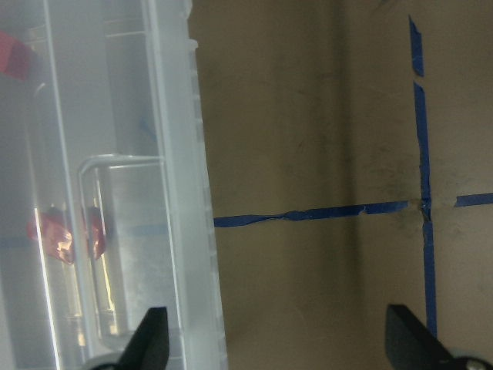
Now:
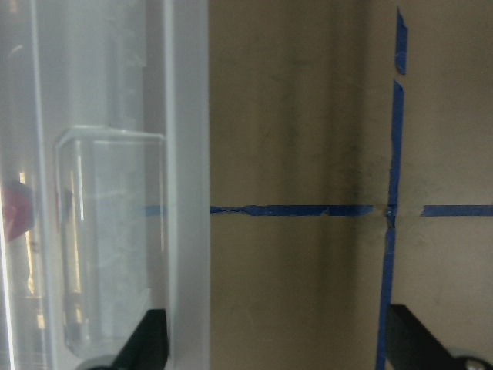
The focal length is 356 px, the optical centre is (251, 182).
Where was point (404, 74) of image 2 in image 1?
[422, 76]
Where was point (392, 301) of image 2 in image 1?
[435, 292]
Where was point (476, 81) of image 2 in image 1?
[492, 74]
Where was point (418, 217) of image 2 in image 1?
[452, 208]
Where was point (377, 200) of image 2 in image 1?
[410, 195]
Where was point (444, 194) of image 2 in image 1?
[475, 184]
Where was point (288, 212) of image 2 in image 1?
[327, 214]
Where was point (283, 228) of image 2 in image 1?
[324, 230]
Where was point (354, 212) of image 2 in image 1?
[390, 209]
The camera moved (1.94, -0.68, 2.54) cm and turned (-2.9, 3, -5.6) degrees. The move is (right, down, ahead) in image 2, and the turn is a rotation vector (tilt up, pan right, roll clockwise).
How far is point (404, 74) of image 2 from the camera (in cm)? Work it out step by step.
In image 1: (422, 76)
Lens distortion: small
Corrected for the turn = (422, 76) rotated by (2.9, -3, 5.6) degrees = (412, 75)
Shift in x = 412 - 404 = 8 px, too small to triangulate
Depth by eye ≈ 30.7 cm
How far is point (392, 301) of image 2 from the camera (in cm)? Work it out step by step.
In image 1: (435, 292)
Lens distortion: small
Corrected for the turn = (435, 292) rotated by (2.9, -3, 5.6) degrees = (399, 286)
Shift in y = 286 - 301 = -15 px
Pixels from centre = 286 - 182 = 104 px
Depth = (focal length * move down - pixels from centre * move ahead) / shift = (356 * (-0.68) - 104 * 2.54) / (-15) = (-242.08 - 264.16) / (-15) = -506.24 / (-15) = 33.7 cm
